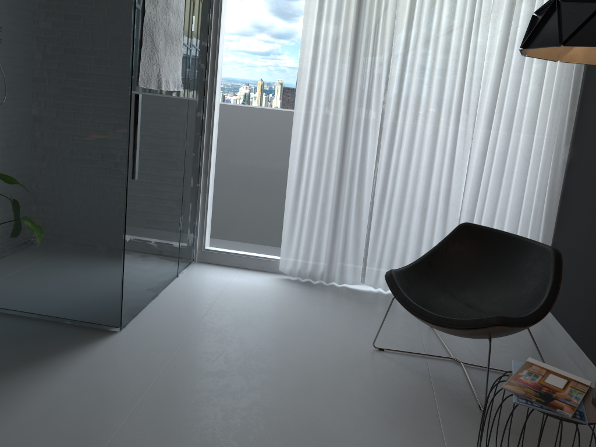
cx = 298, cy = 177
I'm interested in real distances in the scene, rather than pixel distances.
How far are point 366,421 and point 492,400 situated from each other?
2.04ft

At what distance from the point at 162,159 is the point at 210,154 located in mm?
758

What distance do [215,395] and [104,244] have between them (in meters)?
0.99

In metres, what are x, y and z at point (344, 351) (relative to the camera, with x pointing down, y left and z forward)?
(0.95, -0.25, 2.80)

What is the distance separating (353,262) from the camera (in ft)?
12.1

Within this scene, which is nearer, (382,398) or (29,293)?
(382,398)

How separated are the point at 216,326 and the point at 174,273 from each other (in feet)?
2.40

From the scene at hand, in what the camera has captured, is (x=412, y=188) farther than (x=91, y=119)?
Yes

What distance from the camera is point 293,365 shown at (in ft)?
8.56

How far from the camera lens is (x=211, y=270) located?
3784 millimetres

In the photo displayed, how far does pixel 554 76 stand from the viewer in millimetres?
3309

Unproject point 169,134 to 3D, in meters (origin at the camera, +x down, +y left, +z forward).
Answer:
(-0.26, 0.78, 3.12)

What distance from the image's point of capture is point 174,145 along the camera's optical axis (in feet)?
10.6

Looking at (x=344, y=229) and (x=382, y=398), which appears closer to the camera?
(x=382, y=398)

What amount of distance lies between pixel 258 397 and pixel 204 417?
269 millimetres

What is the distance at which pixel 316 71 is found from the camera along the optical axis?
355 cm

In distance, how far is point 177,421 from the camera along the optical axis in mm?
2098

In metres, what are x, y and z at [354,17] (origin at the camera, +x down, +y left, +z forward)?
(-1.08, -0.38, 3.47)

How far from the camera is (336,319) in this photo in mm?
3187

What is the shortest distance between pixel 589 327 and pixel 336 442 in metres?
1.65

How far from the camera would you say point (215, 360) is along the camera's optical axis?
2.58 metres

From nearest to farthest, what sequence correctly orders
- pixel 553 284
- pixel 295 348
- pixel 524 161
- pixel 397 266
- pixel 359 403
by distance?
pixel 359 403
pixel 553 284
pixel 295 348
pixel 524 161
pixel 397 266

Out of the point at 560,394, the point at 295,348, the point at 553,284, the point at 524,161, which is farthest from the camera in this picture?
the point at 524,161
